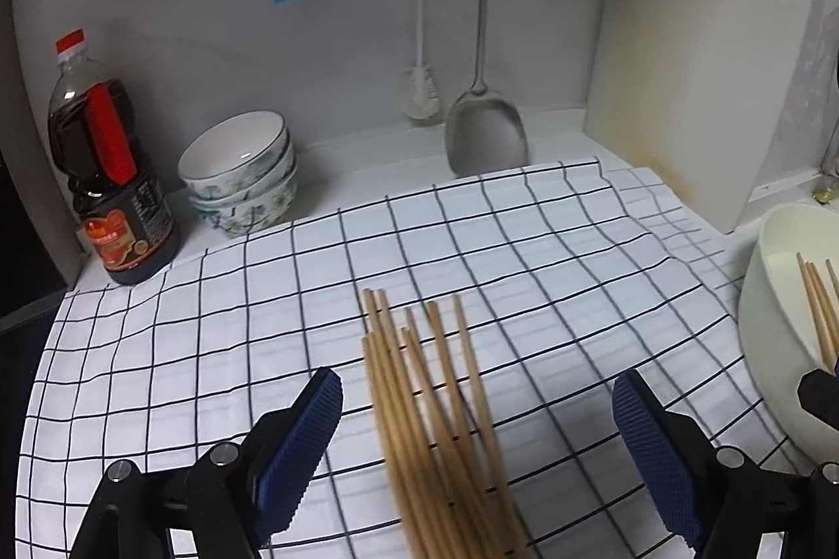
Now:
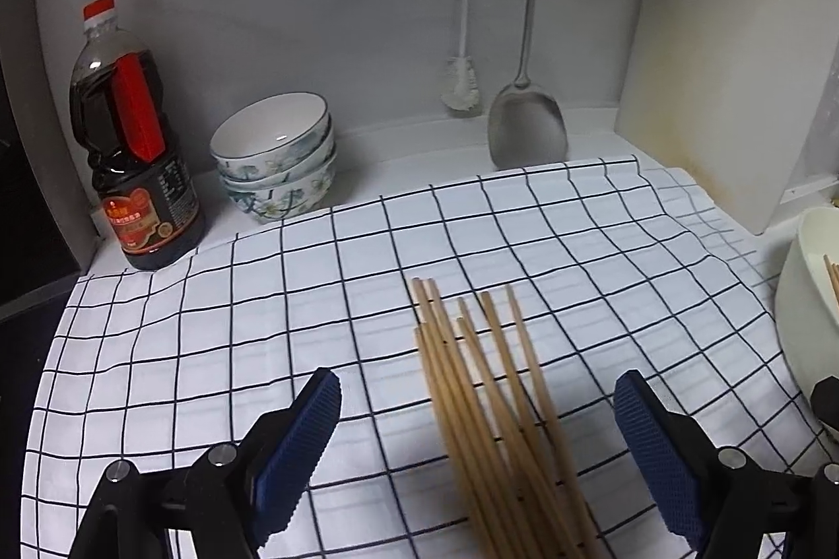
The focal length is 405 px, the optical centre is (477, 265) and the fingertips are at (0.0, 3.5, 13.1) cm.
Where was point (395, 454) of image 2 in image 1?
[337, 457]
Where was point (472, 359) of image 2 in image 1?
[413, 368]
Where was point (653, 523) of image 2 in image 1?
[594, 529]
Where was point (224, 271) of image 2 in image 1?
[194, 285]
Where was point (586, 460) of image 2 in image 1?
[519, 468]
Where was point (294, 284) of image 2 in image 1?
[256, 297]
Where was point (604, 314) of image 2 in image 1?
[551, 321]
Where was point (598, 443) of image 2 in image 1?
[534, 452]
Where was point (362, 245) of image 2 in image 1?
[319, 257]
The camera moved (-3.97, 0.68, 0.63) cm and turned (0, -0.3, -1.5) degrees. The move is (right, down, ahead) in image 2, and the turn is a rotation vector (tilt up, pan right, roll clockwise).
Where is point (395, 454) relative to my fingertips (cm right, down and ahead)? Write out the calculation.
Same point in image 1: (337, 457)
Lens distortion: too large to triangulate
Depth by eye ≈ 21.0 cm
Right of the camera ≈ -4.7 cm
Down from the camera ≈ 10.8 cm
From the fingertips = (right, down, depth) - fingertips = (-4.7, 10.8, 21.0) - (0.0, 3.5, 13.1) = (-4.7, 7.3, 7.9) cm
Would closing now pinch that exact spot? no
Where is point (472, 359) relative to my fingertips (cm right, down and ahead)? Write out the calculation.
Same point in image 1: (413, 368)
Lens distortion: small
Corrected for the turn = (413, 368) rotated by (0, 0.3, 1.5) degrees = (413, 366)
Shift in x = 413 - 472 = -59 px
Pixels from centre = 413 - 477 = -64 px
Depth = (focal length * move right - pixels from centre * move ahead) / shift = (405 * (-3.97) - (-64) * 0.63) / (-59) = (-1607.85 - (-40.32)) / (-59) = -1567.53 / (-59) = 26.6 cm
Right of the camera = (x - centre x) * depth / focal length = (472 - 477) * 26.6 / 405 = -0.3 cm
Down from the camera = (y - centre y) * depth / focal length = (359 - 265) * 26.6 / 405 = 6.2 cm
From the fingertips = (right, down, depth) - fingertips = (-0.3, 6.2, 26.6) - (0.0, 3.5, 13.1) = (-0.3, 2.7, 13.5) cm
Would closing now pinch that exact spot? no
